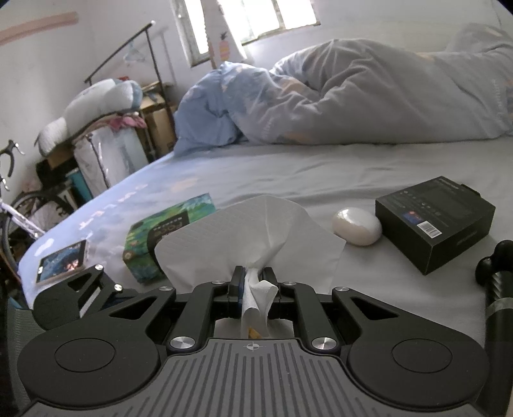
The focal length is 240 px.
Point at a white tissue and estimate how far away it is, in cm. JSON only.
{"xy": [264, 230], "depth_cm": 14.0}
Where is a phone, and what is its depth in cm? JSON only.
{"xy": [61, 264], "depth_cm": 35.4}
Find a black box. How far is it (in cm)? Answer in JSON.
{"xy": [435, 219], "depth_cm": 18.1}
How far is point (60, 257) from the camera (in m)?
0.37
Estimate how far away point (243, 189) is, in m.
0.44
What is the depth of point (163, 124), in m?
1.33
